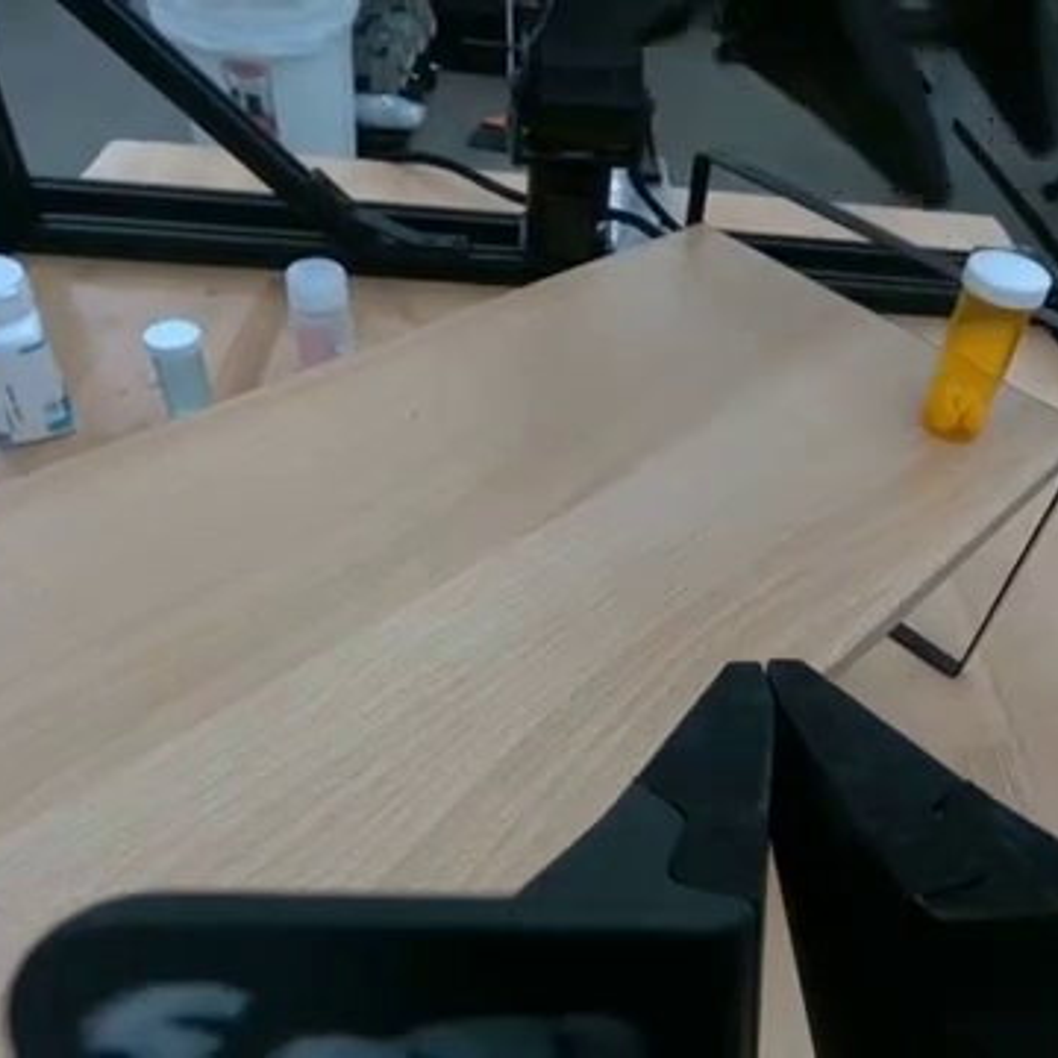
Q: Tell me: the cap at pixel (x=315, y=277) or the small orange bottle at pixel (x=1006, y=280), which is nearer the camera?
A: the small orange bottle
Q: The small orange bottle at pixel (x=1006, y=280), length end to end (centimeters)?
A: 6.5cm
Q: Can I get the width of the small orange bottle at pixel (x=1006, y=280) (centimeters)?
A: 2.4cm
